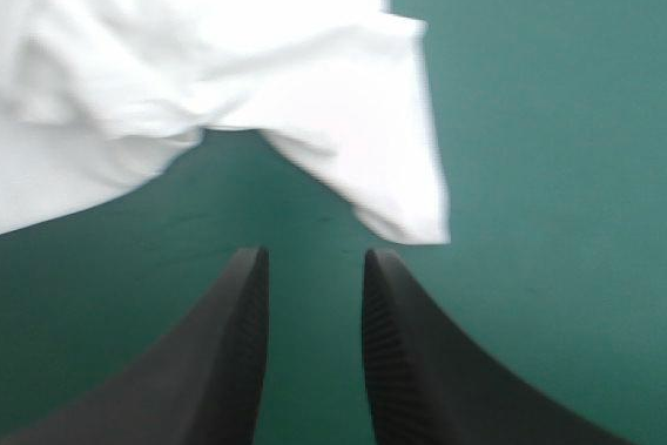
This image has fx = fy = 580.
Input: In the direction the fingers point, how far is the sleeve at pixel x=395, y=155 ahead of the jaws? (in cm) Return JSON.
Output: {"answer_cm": 14.2}
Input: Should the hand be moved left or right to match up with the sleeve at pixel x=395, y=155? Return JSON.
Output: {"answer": "right"}
